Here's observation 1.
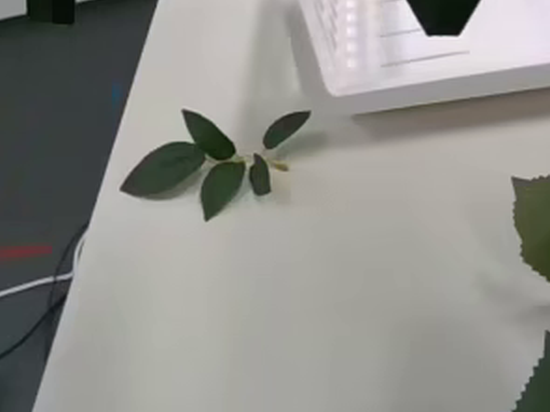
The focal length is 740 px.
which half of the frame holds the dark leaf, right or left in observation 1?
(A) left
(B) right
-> (A) left
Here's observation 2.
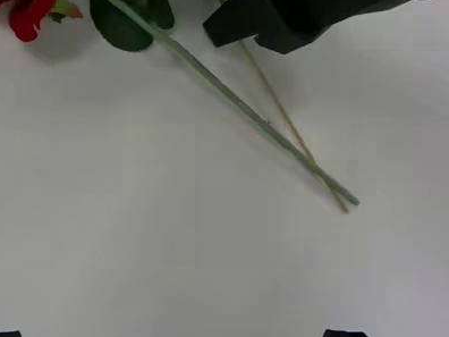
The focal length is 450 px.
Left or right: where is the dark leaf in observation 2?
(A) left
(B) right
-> (A) left
